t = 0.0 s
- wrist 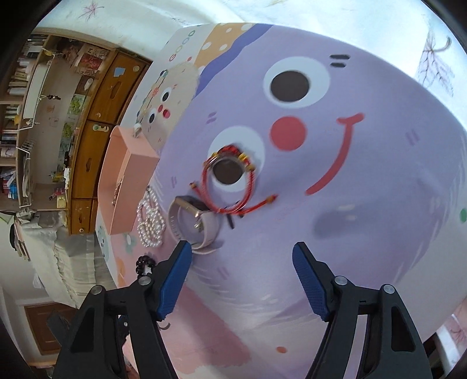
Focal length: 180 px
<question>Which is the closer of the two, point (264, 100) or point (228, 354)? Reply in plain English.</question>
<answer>I'd say point (264, 100).</answer>
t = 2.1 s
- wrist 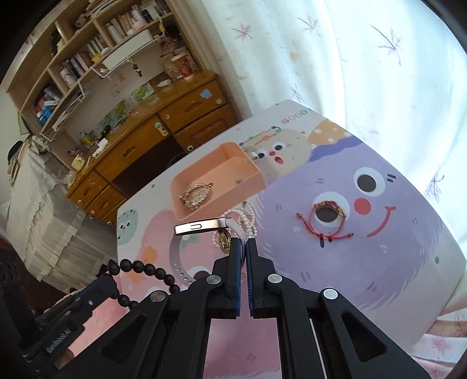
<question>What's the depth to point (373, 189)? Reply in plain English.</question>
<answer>Looks like 26.5 centimetres.</answer>
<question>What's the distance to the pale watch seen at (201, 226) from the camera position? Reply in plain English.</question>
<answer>Somewhere near 12.3 centimetres.</answer>
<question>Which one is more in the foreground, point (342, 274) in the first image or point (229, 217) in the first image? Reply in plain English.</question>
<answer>The closer one is point (342, 274) in the first image.</answer>
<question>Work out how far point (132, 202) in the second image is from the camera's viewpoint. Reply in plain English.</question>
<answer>It's about 48.7 centimetres away.</answer>
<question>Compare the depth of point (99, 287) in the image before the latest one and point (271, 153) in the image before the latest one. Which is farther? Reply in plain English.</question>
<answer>I'd go with point (271, 153) in the image before the latest one.</answer>
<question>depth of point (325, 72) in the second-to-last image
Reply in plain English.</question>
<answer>Around 12.3 centimetres.</answer>
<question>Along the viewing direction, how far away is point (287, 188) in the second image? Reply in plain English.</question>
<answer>33.0 centimetres or so.</answer>
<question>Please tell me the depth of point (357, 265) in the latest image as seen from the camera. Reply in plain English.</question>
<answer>Looks like 21.7 centimetres.</answer>
